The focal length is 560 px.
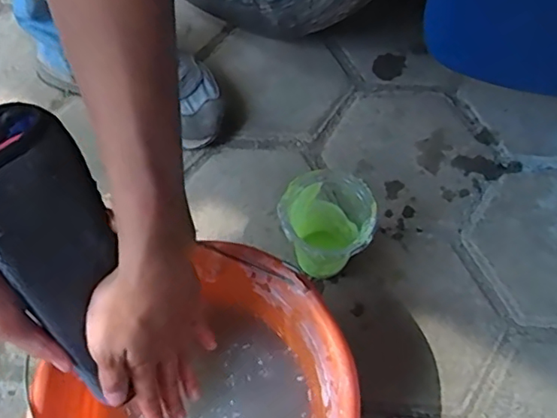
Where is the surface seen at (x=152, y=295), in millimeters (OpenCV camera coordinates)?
(-80, 55, 358)

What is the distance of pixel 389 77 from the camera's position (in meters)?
0.745

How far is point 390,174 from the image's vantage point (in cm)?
67.3

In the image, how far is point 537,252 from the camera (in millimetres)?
624

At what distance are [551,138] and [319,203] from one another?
314mm

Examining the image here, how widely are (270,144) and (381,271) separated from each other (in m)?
0.214

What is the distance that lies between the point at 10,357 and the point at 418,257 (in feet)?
1.488

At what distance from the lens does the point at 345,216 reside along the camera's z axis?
60.1 cm

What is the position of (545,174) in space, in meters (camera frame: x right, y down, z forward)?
(0.316, -0.041, 0.663)

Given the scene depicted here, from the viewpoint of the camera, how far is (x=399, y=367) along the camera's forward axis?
22.68 inches

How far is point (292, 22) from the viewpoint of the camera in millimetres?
667

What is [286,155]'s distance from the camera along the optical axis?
2.287 feet

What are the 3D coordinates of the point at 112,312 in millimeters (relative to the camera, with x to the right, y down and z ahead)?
(-106, 66, 358)

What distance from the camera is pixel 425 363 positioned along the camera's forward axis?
57.5cm

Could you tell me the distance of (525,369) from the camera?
1.859 ft

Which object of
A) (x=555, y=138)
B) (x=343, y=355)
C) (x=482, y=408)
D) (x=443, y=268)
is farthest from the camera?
(x=555, y=138)

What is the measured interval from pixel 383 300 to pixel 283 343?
14.8cm

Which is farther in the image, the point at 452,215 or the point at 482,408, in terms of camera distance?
the point at 452,215

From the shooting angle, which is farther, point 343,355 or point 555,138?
point 555,138

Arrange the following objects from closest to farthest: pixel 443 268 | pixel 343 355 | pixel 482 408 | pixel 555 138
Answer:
pixel 343 355, pixel 482 408, pixel 443 268, pixel 555 138

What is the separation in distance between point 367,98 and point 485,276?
0.271m

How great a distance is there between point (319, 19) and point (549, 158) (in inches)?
12.52

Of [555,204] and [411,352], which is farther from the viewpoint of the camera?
[555,204]
